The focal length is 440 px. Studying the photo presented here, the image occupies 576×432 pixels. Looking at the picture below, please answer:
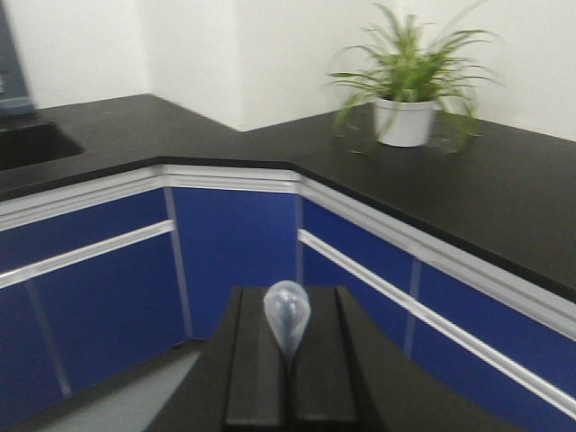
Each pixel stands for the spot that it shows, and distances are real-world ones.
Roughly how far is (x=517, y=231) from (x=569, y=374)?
9.64 inches

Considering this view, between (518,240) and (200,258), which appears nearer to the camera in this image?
(518,240)

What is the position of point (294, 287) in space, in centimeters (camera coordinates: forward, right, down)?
(10.6, 0.1, 2.0)

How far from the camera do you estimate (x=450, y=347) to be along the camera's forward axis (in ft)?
2.984

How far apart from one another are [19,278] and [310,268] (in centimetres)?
72.7

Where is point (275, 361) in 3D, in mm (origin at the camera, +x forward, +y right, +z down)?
(87, -2, 31)

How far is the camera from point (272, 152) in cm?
119.6

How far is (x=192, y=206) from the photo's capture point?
1232 millimetres

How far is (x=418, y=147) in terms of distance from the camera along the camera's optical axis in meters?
1.228

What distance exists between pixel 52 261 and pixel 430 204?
910 mm

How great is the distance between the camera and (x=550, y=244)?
30.24 inches

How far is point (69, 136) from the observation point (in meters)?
1.329

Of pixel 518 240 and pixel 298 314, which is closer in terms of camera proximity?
pixel 298 314

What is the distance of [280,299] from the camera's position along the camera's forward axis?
103mm

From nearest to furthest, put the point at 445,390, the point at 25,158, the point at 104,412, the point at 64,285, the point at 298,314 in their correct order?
the point at 445,390 → the point at 298,314 → the point at 64,285 → the point at 104,412 → the point at 25,158

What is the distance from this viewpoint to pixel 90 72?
1.684 meters

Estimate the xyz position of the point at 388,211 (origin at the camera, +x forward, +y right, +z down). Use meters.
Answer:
(0.922, 0.207, 0.020)

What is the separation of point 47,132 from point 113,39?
47.5cm

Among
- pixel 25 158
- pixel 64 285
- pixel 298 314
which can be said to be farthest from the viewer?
pixel 25 158

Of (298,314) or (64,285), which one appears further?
(64,285)

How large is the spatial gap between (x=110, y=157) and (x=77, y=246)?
0.787 ft

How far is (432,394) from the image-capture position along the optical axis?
72mm

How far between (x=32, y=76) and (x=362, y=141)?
1182 millimetres
